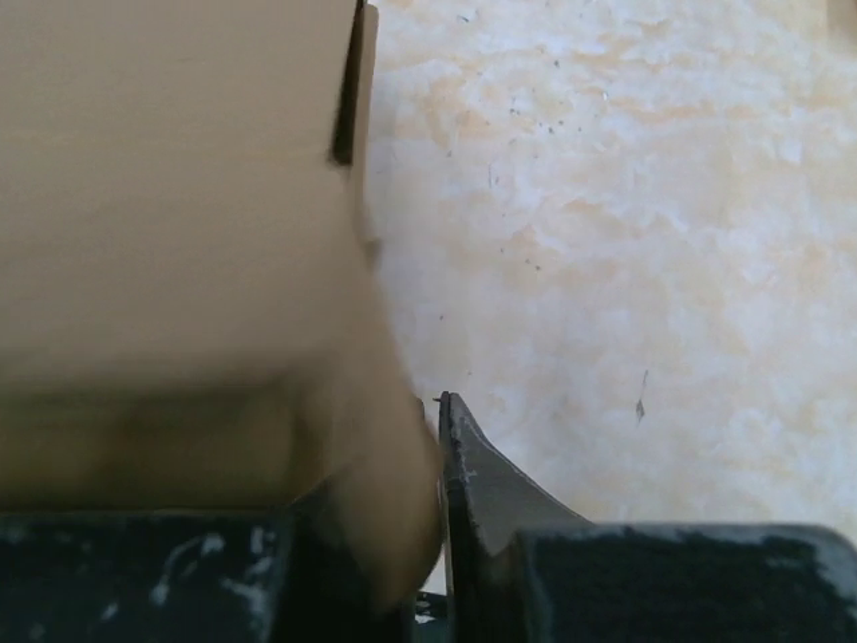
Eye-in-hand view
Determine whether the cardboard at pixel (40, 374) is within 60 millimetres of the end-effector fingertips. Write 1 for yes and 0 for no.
0
